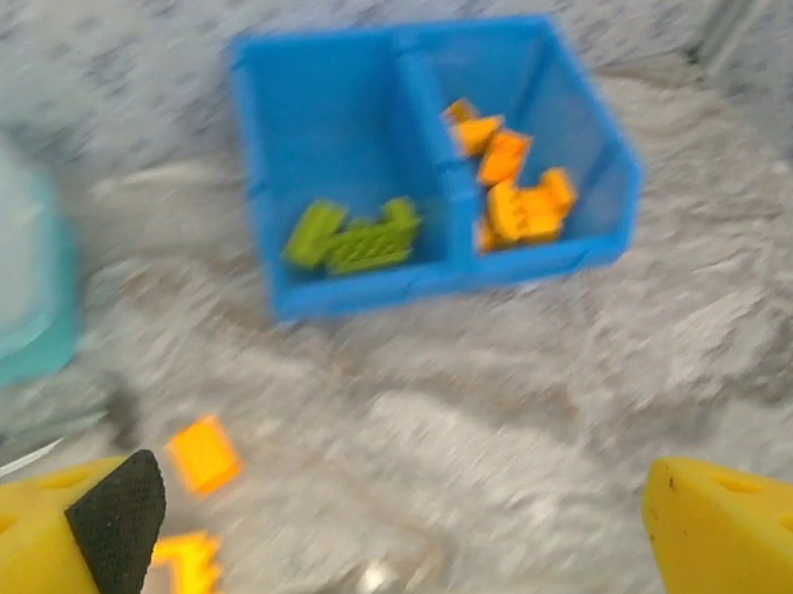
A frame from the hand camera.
In the real world, how wide is the blue tray seen at <355, 293>? Answer in cm.
From the image, the width of the blue tray seen at <355, 293> is estimated at 30.5 centimetres.
Can you tell how far the blue tray seen at <355, 293> is from the camera? Answer in cm.
The blue tray seen at <355, 293> appears at a camera distance of 41.8 centimetres.
